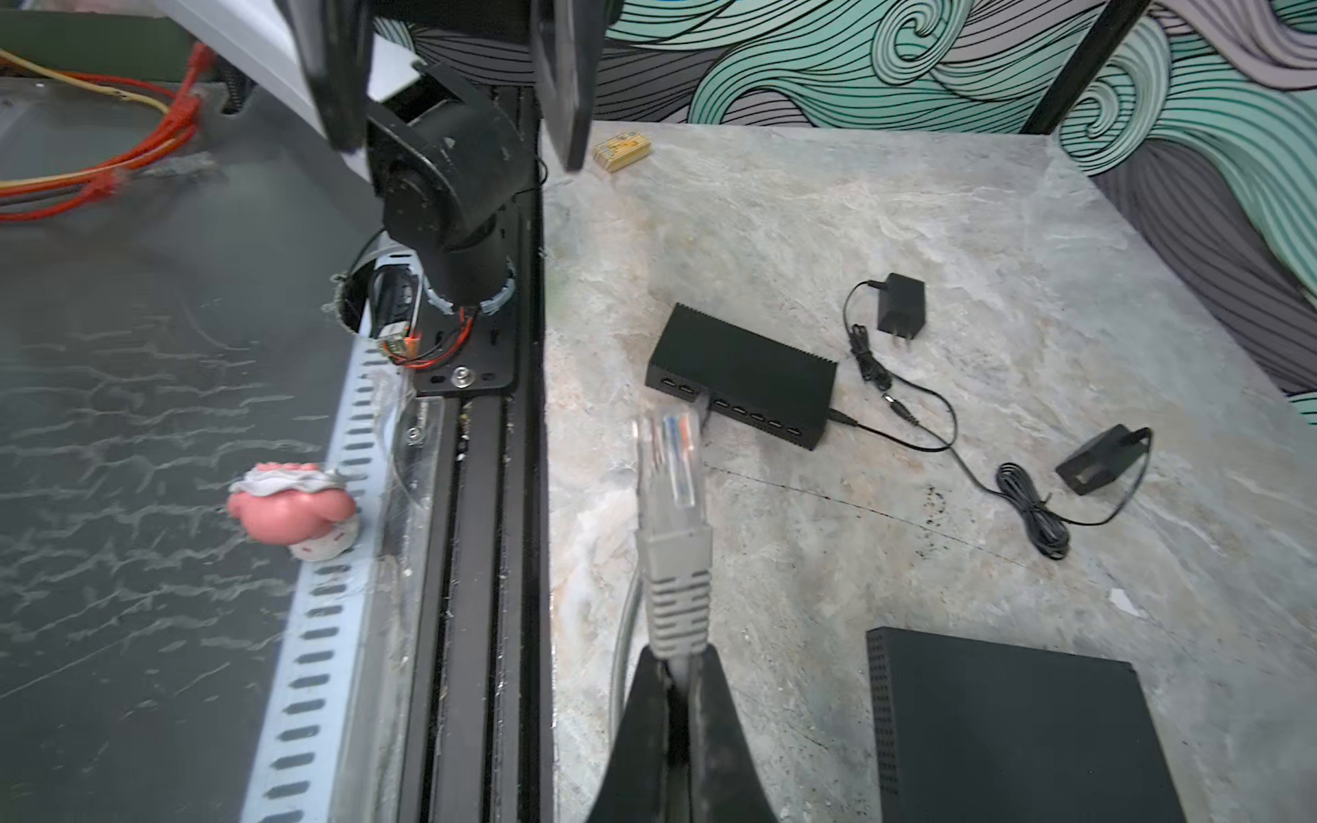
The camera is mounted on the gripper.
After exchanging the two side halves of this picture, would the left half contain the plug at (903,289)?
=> Yes
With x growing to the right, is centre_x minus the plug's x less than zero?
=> Yes
